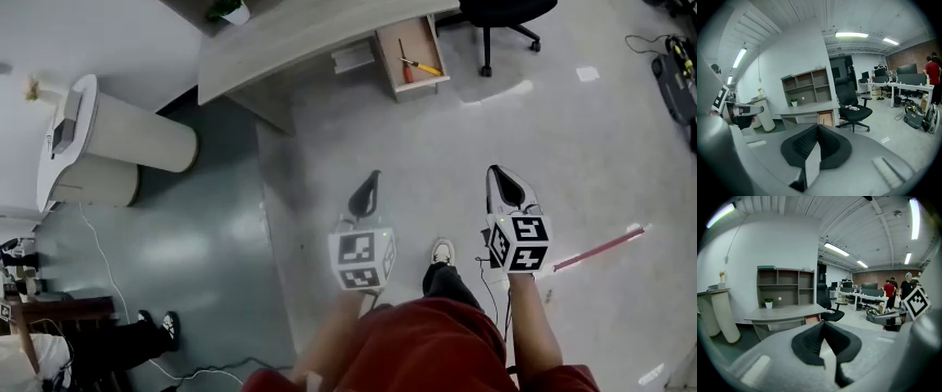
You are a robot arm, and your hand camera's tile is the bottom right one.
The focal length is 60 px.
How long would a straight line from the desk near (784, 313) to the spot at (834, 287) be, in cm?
321.0 cm
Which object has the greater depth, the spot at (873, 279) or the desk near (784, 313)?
the spot at (873, 279)
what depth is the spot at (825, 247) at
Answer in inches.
83.6 in
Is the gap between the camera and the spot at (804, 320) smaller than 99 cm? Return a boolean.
true
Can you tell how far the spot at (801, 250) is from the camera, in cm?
86.4 cm
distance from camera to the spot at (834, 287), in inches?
138.5 in
